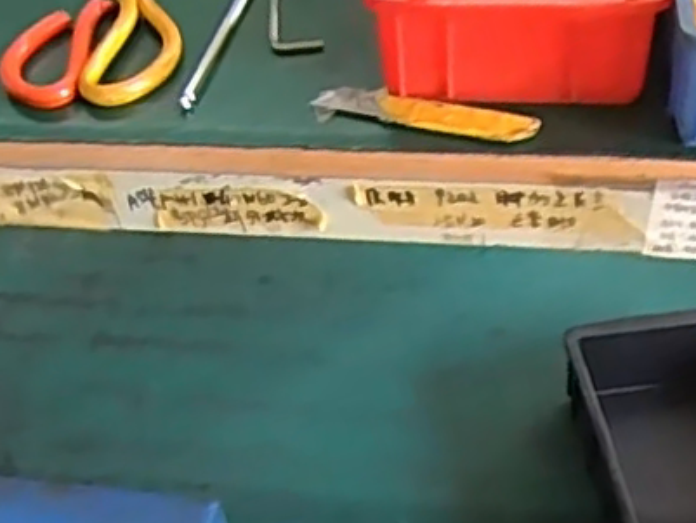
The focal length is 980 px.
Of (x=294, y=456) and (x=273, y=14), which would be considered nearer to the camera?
(x=273, y=14)

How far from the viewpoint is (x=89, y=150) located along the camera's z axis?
475 mm

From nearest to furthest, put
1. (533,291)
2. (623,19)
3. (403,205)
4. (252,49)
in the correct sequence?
1. (623,19)
2. (403,205)
3. (252,49)
4. (533,291)

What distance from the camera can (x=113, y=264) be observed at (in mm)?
1102

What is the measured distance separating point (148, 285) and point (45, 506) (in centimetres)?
62.5

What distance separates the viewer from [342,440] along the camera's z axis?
84.9 cm

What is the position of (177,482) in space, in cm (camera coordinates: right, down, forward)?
(-14.1, 18.3, 81.9)

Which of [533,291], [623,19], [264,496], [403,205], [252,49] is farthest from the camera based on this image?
[533,291]

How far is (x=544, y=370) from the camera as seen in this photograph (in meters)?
0.88

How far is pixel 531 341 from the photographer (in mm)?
914

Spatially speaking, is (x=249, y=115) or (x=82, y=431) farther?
(x=82, y=431)

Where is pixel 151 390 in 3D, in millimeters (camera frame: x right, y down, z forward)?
(-184, 121, 925)

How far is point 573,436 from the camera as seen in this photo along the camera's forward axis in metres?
0.84

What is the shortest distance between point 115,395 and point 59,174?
0.48 metres

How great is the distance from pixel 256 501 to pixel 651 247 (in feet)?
1.54

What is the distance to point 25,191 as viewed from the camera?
49.9cm

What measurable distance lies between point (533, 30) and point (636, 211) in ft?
0.31

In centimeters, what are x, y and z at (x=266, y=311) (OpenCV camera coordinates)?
(-8.4, 5.2, 100.6)

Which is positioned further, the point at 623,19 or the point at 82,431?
the point at 82,431

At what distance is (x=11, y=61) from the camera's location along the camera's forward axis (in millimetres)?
507

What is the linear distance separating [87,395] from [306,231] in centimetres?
52.3

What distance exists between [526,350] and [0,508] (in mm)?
560

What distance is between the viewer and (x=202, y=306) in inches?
40.42
